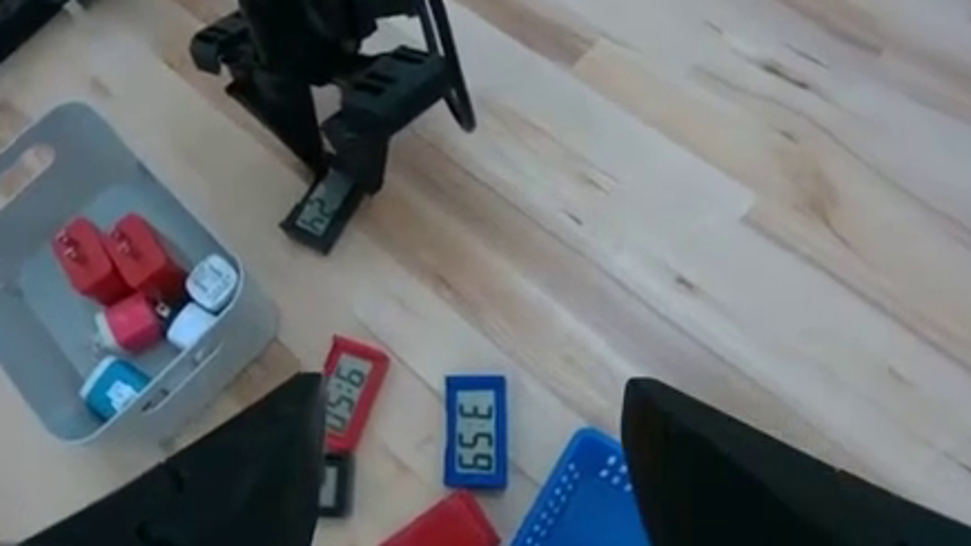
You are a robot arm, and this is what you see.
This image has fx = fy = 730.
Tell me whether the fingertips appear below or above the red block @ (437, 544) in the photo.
Above
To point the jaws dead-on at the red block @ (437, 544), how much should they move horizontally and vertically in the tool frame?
0.4 cm right; 21.5 cm down
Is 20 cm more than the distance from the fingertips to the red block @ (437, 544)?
No
